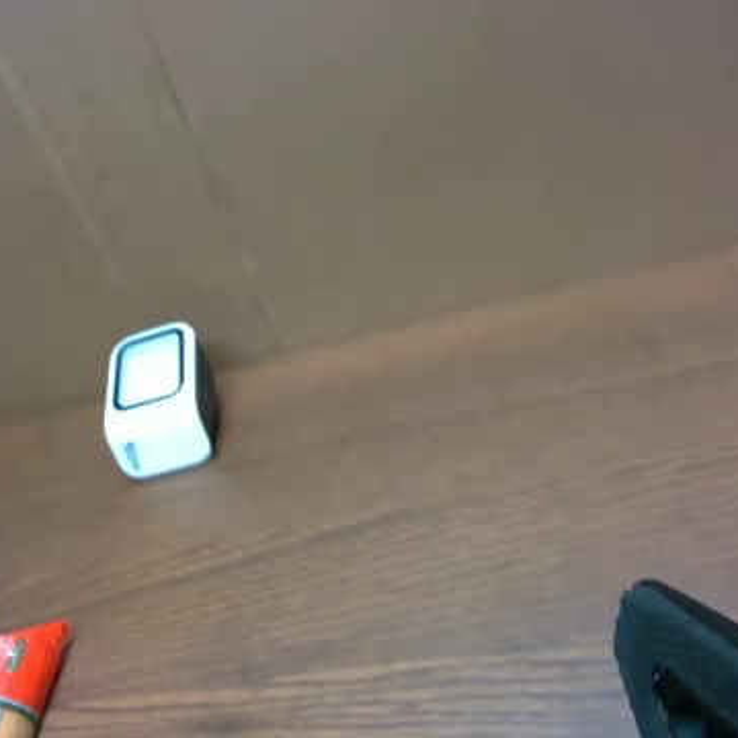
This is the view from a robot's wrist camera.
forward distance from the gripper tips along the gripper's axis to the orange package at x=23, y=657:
9.7 inches
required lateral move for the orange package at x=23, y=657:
left
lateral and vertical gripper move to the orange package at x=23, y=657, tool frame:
7.3 inches left / 11.3 inches down
